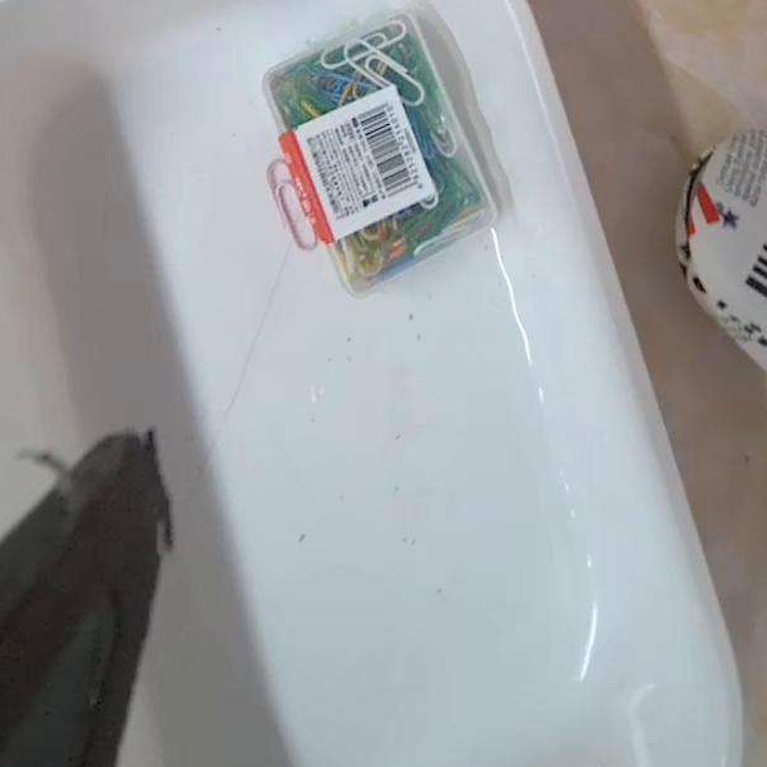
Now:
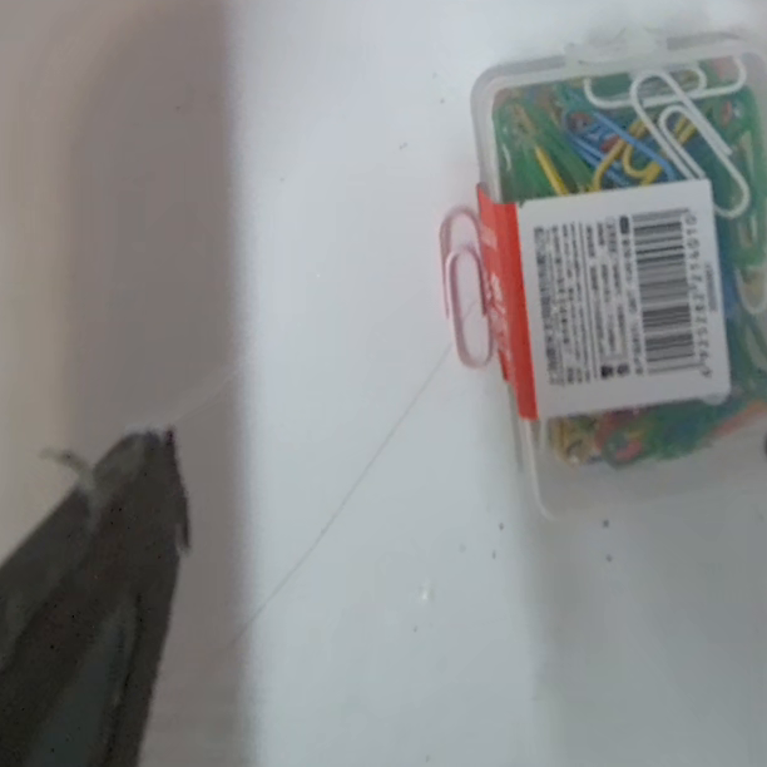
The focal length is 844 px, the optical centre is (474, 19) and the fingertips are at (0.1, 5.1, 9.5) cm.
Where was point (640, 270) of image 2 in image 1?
[369, 143]
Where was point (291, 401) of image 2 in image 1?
[203, 305]
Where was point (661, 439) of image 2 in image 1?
[415, 240]
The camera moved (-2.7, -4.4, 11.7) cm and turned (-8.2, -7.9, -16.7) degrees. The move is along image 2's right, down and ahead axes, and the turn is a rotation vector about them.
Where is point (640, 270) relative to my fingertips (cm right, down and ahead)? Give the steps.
In image 1: (369, 143)
Lens distortion: small
Corrected for the turn = (369, 143) rotated by (8.2, 7.9, 16.7) degrees = (472, 4)
Shift in y = 4 - 270 = -266 px
Pixels from centre = 4 - 19 = -15 px
Depth = (focal length · move down - pixels from centre · move ahead) / shift = (844 · (-4.4) - (-15) · 11.7) / (-266) = (-3713.6 - (-175.5)) / (-266) = -3538.1 / (-266) = 13.3 cm
Right of the camera ≈ 2.6 cm
Down from the camera ≈ 3.7 cm
From the fingertips = (right, down, depth) - fingertips = (2.6, 3.7, 13.3) - (0.1, 5.1, 9.5) = (2.5, -1.4, 3.8) cm
Between the fingers? no
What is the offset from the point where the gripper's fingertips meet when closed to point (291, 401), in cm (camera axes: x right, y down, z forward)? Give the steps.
In image 1: (203, 305)
Lens distortion: small
Corrected for the turn = (203, 305) rotated by (8.2, 7.9, 16.7) degrees = (283, 103)
Shift in y = 103 - 401 = -298 px
Pixels from centre = 103 - 19 = 84 px
Depth = (focal length · move down - pixels from centre · move ahead) / shift = (844 · (-4.4) - 84 · 11.7) / (-298) = (-3713.6 - 982.8) / (-298) = -4696.4 / (-298) = 15.8 cm
Right of the camera ≈ -3.4 cm
Down from the camera ≈ 6.6 cm
From the fingertips = (right, down, depth) - fingertips = (-3.4, 6.6, 15.8) - (0.1, 5.1, 9.5) = (-3.5, 1.5, 6.3) cm
Between the fingers? no
